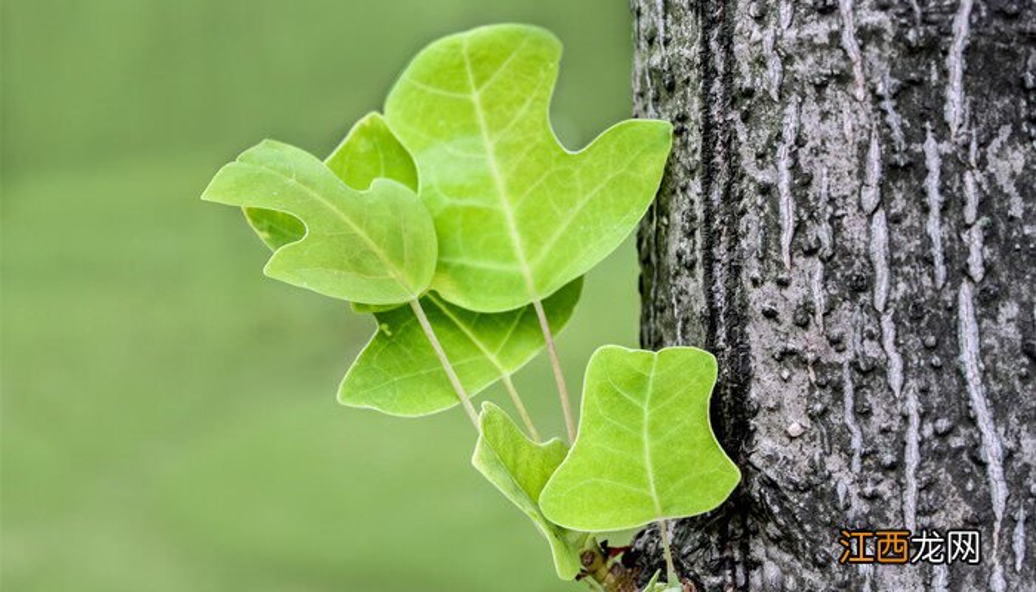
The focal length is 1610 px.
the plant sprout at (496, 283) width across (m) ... 0.113
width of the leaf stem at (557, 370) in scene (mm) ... 2
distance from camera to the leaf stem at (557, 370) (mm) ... 445
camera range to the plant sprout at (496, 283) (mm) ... 450
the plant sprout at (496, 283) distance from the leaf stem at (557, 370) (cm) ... 3.0
